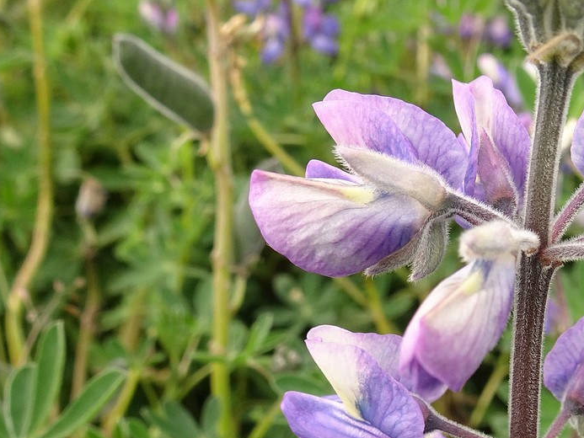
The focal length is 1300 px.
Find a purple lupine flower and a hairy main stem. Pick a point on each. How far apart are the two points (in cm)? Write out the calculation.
Purple lupine flower: at (363, 193), depth: about 13.5 cm
Hairy main stem: at (535, 283), depth: about 13.7 cm
Offset in the image plane: about 2.0 cm
Depth offset = 13.7 - 13.5 = 0.2 cm
Total distance = sqrt(offset in the image plane^2 + depth offset^2) = sqrt(2.0^2 + 0.2^2) = 2.0 cm
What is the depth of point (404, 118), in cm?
14.2
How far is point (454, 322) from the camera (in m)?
0.12
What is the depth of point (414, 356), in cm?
12.3
